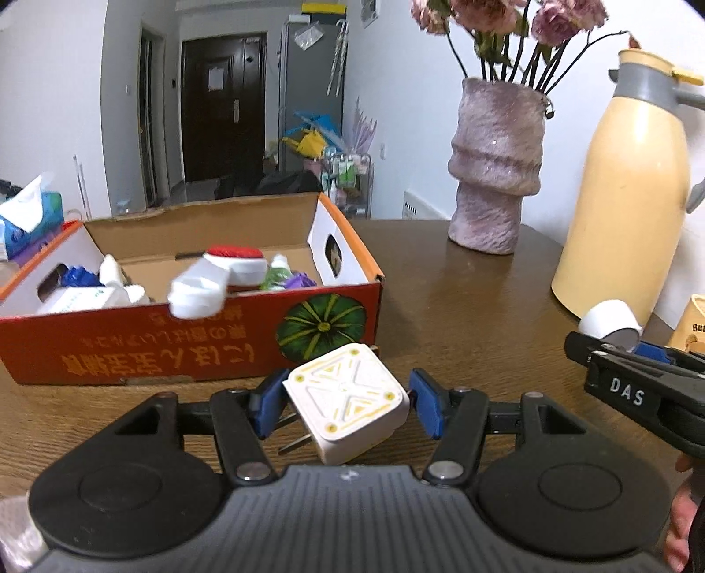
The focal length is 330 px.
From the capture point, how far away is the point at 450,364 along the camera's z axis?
243mm

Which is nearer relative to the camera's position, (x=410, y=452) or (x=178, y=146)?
(x=410, y=452)

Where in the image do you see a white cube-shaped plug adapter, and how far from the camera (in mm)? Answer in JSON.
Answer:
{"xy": [346, 403], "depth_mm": 123}

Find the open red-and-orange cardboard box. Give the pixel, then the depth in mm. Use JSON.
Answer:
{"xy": [194, 348], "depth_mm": 193}

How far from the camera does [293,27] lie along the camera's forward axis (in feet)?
6.78

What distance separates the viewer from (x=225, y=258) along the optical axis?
0.777 feet

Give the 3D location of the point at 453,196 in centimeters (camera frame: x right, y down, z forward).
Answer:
(34.0, -32.5, 103.1)

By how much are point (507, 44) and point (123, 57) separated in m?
3.18

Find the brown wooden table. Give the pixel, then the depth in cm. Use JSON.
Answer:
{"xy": [463, 299], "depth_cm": 32.7}

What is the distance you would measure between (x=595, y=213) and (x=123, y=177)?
3179 millimetres

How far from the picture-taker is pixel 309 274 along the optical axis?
355mm

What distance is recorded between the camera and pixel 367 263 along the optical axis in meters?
0.22

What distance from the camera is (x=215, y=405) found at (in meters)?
0.09

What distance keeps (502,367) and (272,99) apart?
461.5 cm

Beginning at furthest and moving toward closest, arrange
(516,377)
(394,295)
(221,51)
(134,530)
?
(221,51)
(394,295)
(516,377)
(134,530)

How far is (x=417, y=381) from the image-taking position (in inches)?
5.26

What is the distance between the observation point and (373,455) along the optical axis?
0.17 metres

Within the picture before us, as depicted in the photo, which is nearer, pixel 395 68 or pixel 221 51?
pixel 395 68

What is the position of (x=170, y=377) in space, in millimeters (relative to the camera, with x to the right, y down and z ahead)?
(-132, 61, 210)

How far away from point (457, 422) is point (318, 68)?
9.822 ft
